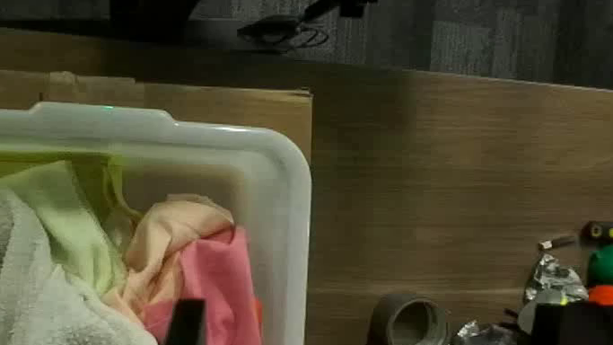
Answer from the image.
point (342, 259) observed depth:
0.833 m
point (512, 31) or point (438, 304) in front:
point (438, 304)
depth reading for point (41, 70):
0.709 m
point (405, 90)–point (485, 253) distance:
0.245 m
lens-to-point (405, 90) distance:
0.856 m
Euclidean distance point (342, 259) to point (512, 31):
1.146 m
